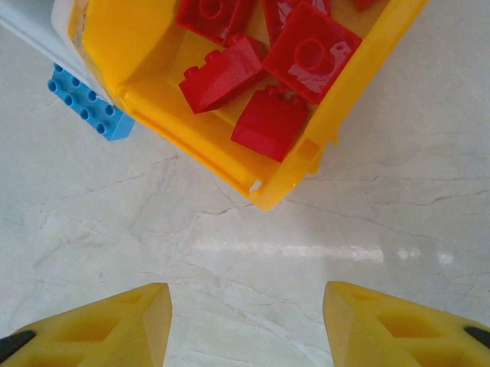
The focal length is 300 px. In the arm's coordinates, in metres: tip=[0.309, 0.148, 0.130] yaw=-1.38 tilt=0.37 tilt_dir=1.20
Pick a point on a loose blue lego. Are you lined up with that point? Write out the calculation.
Loose blue lego: at (88, 103)
Where the gripper would land: (300, 192)
Error right in the image ≈ -0.149 m
Error up in the image ≈ 0.060 m
Image right, in the arm's axes = (cos(yaw), sin(yaw)) = (cos(-1.38), sin(-1.38)) = (0.190, -0.982)
Image up, in the arm's axes = (-sin(yaw), cos(yaw)) = (0.982, 0.190)
Move = error right × image right + error up × image up = -0.149 × (0.190, -0.982) + 0.060 × (0.982, 0.190) = (0.031, 0.158) m
New position = tip + move = (0.309, 0.148) + (0.031, 0.158) = (0.340, 0.306) m
Distance to move = √(0.031² + 0.158²) = 0.161 m
Lined up (within 0.02 m)? 0.161 ≥ 0.02, so no
